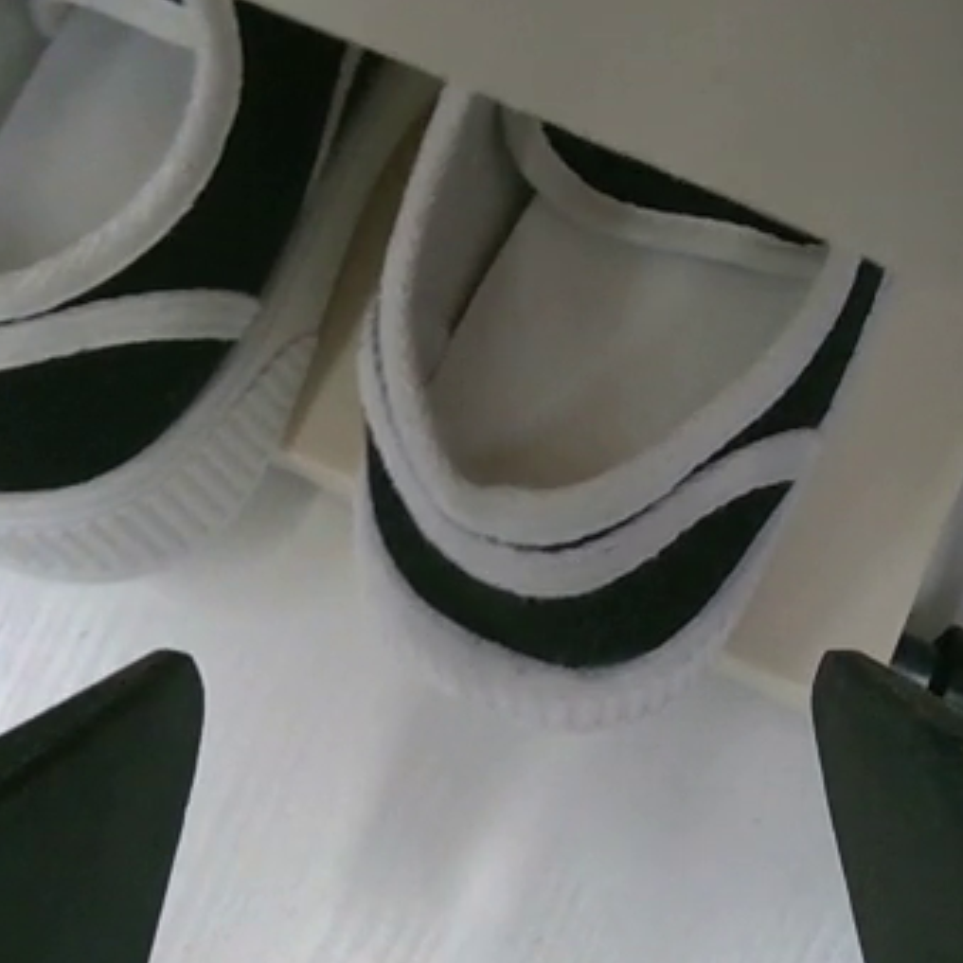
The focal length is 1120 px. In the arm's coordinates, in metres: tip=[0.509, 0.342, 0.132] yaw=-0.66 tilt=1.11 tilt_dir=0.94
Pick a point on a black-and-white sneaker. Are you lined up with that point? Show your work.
Black-and-white sneaker: at (26, 294)
Where the gripper would land, going straight down: (516, 693)
Offset right in the image: about -0.069 m
Offset up in the image: about 0.053 m
Image right, in the arm's axes = (cos(yaw), sin(yaw)) = (cos(-0.66), sin(-0.66)) = (0.790, -0.613)
Image up, in the arm's axes = (-sin(yaw), cos(yaw)) = (0.613, 0.790)
Move = offset right * image right + offset up * image up = -0.069 * (0.790, -0.613) + 0.053 * (0.613, 0.790) = (-0.022, 0.084) m
New position = tip + move = (0.509, 0.342) + (-0.022, 0.084) = (0.487, 0.426) m
Distance to move = sqrt((-0.022)^2 + 0.084^2) = 0.087 m
Lined up (within 0.02 m)? 0.087 >= 0.02, so no
